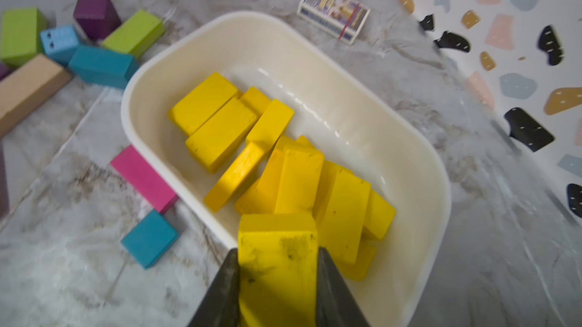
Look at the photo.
**Suppose someone insists the yellow building block located at (277, 238) is not farther from the camera than the yellow cube located at (218, 137). Are they wrong or right?
A) right B) wrong**
A

**If a sonar at the camera pinged, whose echo would come back last, the yellow building block located at (277, 238) or the yellow cube located at (218, 137)?
A) the yellow building block B) the yellow cube**
B

